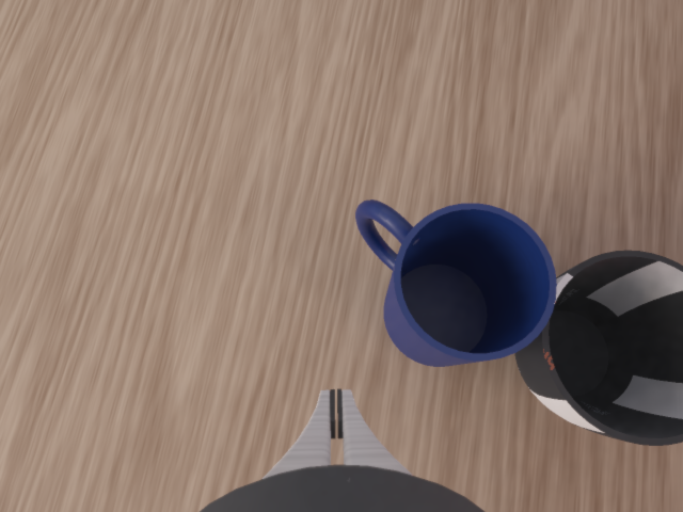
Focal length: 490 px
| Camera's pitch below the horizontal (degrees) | 76 |
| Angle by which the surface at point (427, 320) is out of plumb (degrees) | 90 |
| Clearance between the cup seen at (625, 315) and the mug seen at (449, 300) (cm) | 0.4 |
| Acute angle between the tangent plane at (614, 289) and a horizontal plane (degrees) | 80 |
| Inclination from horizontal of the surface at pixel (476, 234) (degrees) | 90 |
